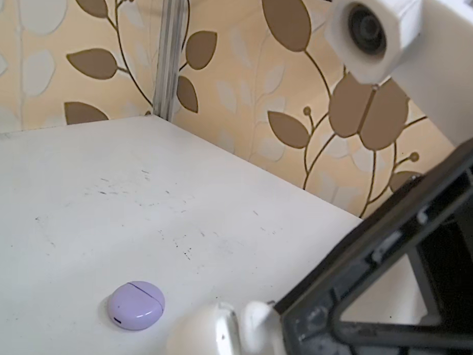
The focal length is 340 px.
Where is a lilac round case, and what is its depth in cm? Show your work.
Location: (135, 303)
Edges: (118, 287), (154, 323)
Size in the image = sqrt((154 - 118)**2 + (323 - 287)**2) = 51 px
Real size ~ 4.6 cm
Distance from the camera = focal length * real size / size in the image = 340 * 4.6 / 51 = 30.7 cm
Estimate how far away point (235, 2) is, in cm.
71.0
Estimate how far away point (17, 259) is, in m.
0.346
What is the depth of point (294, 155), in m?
0.760
